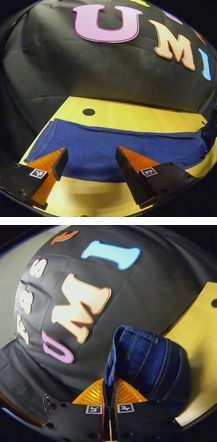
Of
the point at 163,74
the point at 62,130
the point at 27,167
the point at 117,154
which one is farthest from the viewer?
the point at 163,74

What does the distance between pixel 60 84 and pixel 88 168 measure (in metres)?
0.429

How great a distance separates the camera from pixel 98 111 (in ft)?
1.355

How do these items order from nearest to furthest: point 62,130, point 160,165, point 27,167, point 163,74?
point 27,167
point 160,165
point 62,130
point 163,74

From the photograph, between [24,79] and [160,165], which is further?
[24,79]

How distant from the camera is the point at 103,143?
265mm

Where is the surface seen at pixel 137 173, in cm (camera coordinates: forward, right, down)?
(7.4, 3.3, 7.2)

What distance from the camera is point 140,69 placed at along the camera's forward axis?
0.383 m

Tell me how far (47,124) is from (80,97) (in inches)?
9.56

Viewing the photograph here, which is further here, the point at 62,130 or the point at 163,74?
the point at 163,74

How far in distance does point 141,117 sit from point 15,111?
71.6 centimetres

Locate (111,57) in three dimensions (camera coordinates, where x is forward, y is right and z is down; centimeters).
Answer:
(35.7, 2.1, -24.3)

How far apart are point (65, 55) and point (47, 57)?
0.096m

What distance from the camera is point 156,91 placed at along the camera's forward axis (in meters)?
0.441

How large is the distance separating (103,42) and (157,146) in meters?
0.486

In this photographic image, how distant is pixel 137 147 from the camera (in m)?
0.265

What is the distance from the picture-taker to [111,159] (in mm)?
218

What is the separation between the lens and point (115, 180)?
0.161 meters

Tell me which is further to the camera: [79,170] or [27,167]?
[79,170]

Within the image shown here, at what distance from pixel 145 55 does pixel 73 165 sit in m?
0.512

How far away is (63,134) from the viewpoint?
0.875 ft

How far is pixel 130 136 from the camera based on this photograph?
30.2 cm

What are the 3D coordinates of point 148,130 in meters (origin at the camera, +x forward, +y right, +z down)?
(0.344, 0.158, 0.093)
